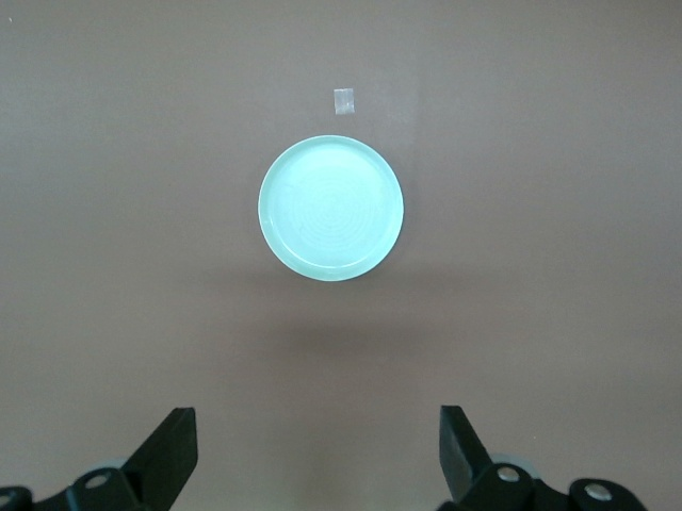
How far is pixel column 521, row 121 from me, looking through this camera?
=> 50.8 centimeters
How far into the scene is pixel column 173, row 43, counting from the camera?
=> 50.4 centimeters
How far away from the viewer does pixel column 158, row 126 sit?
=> 52.5 centimeters
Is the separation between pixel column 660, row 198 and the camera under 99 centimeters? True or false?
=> true
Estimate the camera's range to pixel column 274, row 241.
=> 54.5 centimeters
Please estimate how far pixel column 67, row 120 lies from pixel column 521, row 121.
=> 57.6 centimeters
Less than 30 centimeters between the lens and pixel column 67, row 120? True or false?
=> false
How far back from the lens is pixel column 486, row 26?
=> 48.8 centimeters
